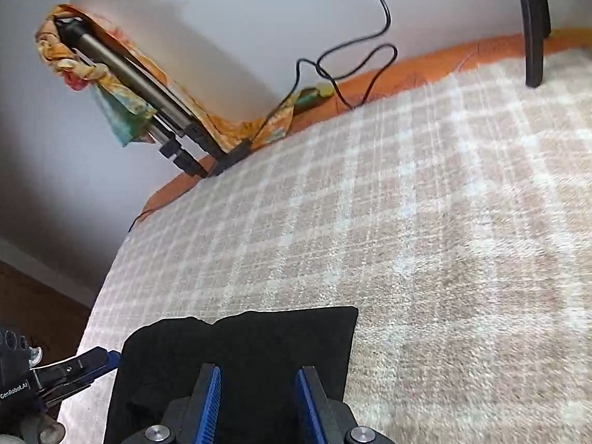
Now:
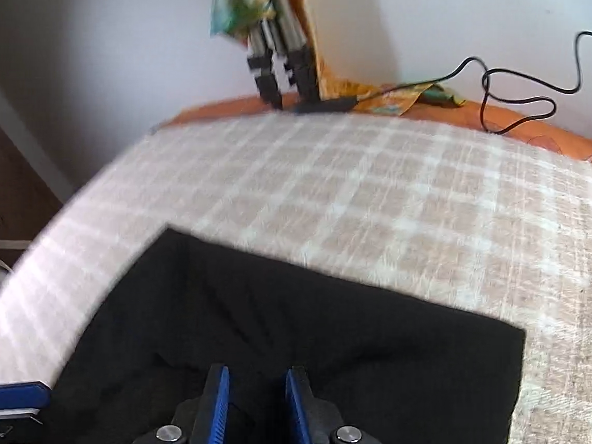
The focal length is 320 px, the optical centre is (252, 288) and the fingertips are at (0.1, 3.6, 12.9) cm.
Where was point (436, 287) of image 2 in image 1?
[308, 281]
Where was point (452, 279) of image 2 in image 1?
[319, 268]
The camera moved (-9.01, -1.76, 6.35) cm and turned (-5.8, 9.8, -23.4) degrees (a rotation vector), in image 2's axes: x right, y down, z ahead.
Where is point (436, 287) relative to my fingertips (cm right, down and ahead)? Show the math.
In image 1: (308, 281)
Lens distortion: too large to triangulate
Estimated depth ≈ 14.6 cm
Right of the camera ≈ 9.6 cm
Down from the camera ≈ -0.1 cm
Offset = (right, down, depth) - fingertips = (9.6, -0.1, 14.6) - (0.1, 3.6, 12.9) = (9.5, -3.7, 1.7) cm
Between the fingers? no
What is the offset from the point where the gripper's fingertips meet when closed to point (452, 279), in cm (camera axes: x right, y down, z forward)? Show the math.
In image 1: (319, 268)
Lens distortion: too large to triangulate
Estimated depth ≈ 14.4 cm
Right of the camera ≈ 10.5 cm
Down from the camera ≈ -0.5 cm
Offset = (right, down, depth) - fingertips = (10.5, -0.5, 14.4) - (0.1, 3.6, 12.9) = (10.4, -4.1, 1.5) cm
Between the fingers? no
